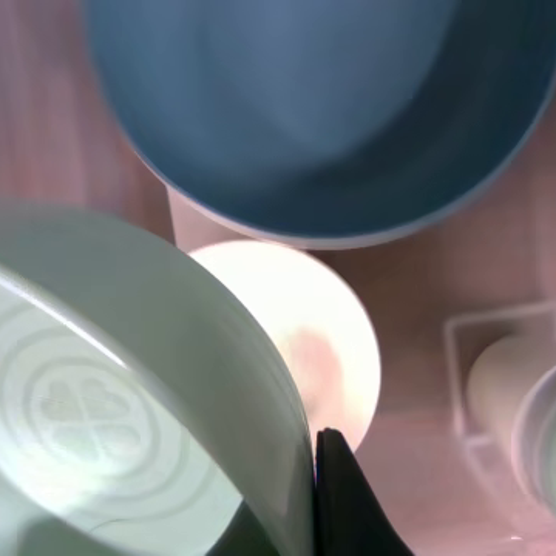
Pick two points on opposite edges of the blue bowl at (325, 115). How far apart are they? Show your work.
Actual size: about 18.0 cm
Edges: (121, 124), (533, 124)
Size in the image = 533 - 121 = 412 px
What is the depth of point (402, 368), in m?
0.293
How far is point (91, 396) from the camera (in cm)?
11.5
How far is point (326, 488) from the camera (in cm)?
7.0
